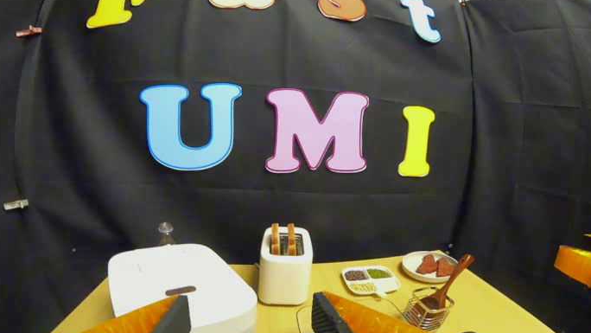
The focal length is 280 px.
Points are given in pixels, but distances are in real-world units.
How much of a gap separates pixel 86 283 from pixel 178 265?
639mm

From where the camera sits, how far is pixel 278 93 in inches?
33.61

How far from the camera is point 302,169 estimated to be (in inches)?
34.64

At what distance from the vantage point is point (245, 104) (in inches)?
33.03

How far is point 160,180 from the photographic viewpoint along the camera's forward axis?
785 mm

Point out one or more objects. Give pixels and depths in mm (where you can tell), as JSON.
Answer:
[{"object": "small bottle", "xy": [164, 231]}, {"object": "white rice cooker", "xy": [215, 308], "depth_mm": 341}]

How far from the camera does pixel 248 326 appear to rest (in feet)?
1.173

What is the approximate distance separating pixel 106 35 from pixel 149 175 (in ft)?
1.978

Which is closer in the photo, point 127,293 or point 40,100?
point 127,293

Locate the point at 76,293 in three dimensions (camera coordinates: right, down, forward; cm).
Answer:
(-77.8, 54.2, 67.3)

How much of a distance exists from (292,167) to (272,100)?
0.810ft

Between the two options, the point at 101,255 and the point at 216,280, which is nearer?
the point at 216,280

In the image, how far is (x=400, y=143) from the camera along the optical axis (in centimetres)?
93.1

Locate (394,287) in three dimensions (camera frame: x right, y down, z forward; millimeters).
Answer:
(287, 367, 661)

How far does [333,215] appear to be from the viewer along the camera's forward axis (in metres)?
0.903

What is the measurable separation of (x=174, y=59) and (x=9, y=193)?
2.547 feet

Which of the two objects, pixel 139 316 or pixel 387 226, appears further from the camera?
pixel 387 226

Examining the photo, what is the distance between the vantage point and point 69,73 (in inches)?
25.79
